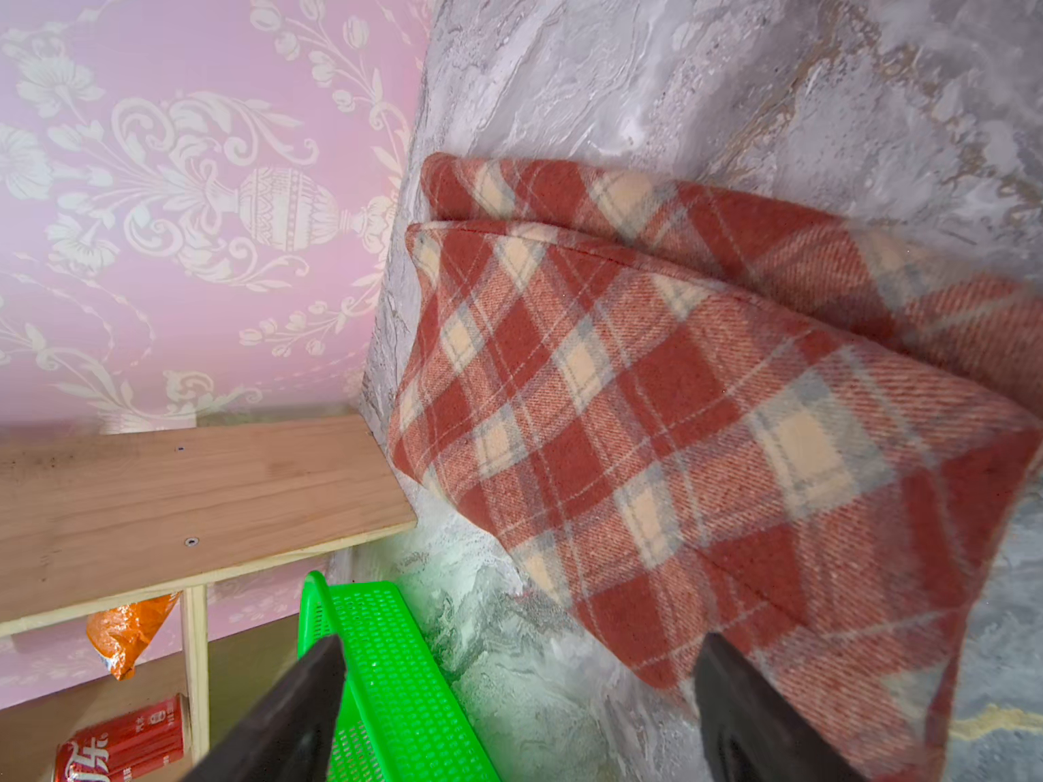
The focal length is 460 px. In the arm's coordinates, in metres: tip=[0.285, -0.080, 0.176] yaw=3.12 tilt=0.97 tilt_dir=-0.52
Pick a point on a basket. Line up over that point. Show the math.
Basket: pixel (409, 761)
Spot straight below the gripper: (799, 527)
Error right in the image ≈ -0.266 m
Error up in the image ≈ -0.245 m
Image right, in the arm's axes = (cos(yaw), sin(yaw)) = (cos(3.12), sin(3.12)) = (-1.000, 0.022)
Image up, in the arm's axes = (-sin(yaw), cos(yaw)) = (-0.022, -1.000)
Move = error right · image right + error up · image up = -0.266 · (-1.000, 0.022) + (-0.245) · (-0.022, -1.000) = (0.271, 0.239) m
Goal = tip + move = (0.285, -0.080) + (0.271, 0.239) = (0.556, 0.159) m
Distance to move = √(0.271² + 0.239²) = 0.361 m
Lined up to begin with (within 0.02 m)? 0.361 ≥ 0.02, so no
